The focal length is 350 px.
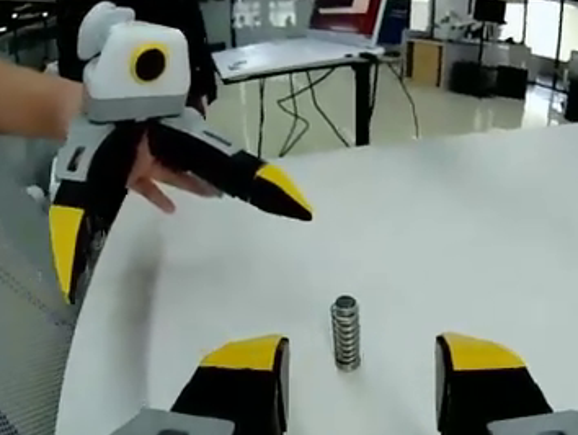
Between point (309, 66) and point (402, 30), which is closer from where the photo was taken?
point (309, 66)

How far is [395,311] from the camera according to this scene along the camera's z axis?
24.4cm

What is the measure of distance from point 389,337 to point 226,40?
17.818ft

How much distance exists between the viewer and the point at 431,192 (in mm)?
400

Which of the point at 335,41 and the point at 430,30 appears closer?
the point at 335,41

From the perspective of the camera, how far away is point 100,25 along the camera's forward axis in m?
0.186

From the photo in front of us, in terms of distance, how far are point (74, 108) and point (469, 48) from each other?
17.307 feet

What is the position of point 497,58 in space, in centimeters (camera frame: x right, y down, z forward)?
(301.8, -236.3, 405.6)

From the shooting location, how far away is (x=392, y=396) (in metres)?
0.183

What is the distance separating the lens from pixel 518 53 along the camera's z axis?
3.962 metres

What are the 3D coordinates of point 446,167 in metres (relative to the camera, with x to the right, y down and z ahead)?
(0.226, -0.071, 0.460)

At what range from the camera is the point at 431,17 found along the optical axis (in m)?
4.651

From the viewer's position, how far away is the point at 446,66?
426.8 cm

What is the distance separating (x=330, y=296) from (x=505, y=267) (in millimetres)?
159

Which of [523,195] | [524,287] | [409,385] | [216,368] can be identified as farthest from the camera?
[523,195]

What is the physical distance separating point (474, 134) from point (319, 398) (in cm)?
57.0

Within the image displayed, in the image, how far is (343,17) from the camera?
0.574m

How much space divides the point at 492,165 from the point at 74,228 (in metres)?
0.514

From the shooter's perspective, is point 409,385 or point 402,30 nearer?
point 409,385

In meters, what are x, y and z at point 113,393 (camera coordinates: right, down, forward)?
(-0.127, 0.122, 0.197)

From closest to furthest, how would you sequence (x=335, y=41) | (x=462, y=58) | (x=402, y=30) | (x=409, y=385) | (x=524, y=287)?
(x=409, y=385) < (x=524, y=287) < (x=335, y=41) < (x=462, y=58) < (x=402, y=30)

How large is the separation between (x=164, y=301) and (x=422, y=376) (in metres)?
0.209

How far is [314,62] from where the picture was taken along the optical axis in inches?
19.09
